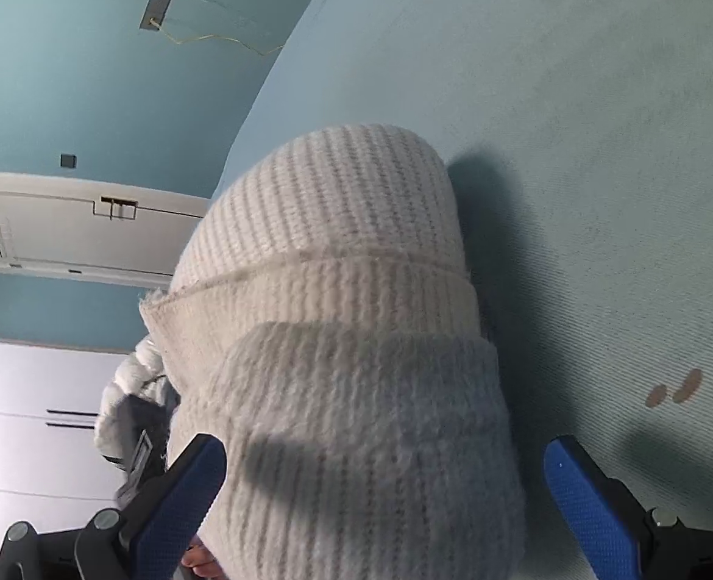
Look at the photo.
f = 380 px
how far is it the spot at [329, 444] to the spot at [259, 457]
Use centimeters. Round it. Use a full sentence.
As the crow flies, the spot at [329, 444] to the spot at [259, 457] is 2 cm.

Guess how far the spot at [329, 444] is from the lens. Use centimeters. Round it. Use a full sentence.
Relative to the camera, the spot at [329, 444] sits at a depth of 10 cm.

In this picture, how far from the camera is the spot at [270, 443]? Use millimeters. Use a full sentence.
From the lens, the spot at [270, 443] is about 103 mm away.

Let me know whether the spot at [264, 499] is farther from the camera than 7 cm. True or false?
True

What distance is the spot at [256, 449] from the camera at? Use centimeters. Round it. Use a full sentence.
The estimated depth of the spot at [256, 449] from the camera is 10 cm.

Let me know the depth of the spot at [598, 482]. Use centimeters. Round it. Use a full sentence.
The depth of the spot at [598, 482] is 7 cm.

